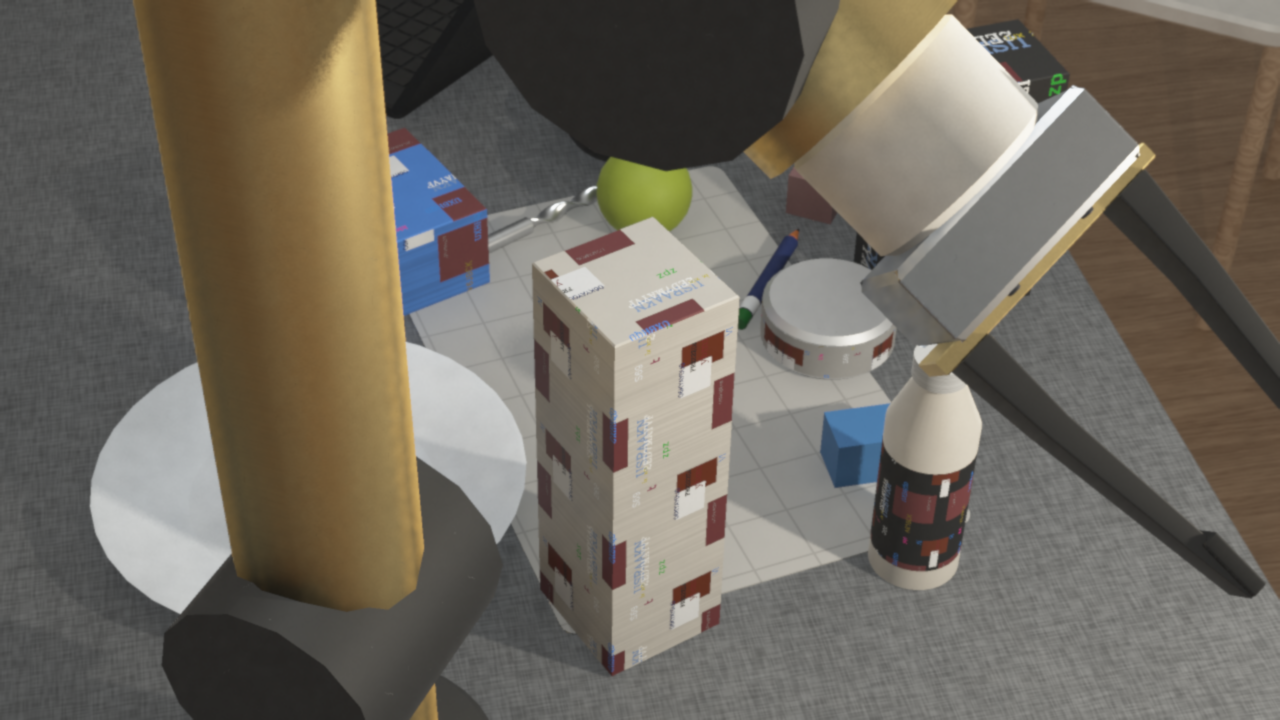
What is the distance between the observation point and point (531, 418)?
1.22m

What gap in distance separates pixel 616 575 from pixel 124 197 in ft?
1.79

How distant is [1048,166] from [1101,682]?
522 millimetres

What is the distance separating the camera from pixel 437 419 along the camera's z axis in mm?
1206

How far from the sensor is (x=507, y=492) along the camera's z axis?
114.7 centimetres

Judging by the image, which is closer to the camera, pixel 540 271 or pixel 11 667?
pixel 540 271

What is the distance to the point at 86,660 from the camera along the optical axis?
107.4 centimetres

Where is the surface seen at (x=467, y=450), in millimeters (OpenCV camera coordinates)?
(-101, 53, 1184)

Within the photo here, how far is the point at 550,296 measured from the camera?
960mm

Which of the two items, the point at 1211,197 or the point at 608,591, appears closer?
the point at 608,591

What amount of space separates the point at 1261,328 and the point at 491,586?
409mm

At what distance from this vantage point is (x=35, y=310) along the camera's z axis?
4.239 feet

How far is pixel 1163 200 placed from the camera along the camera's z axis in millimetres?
637

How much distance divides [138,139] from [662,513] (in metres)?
0.61

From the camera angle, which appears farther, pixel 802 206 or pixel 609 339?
pixel 802 206

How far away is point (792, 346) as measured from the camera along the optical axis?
1240 mm

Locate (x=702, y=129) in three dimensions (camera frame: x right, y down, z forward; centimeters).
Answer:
(1.9, -6.9, 60.4)
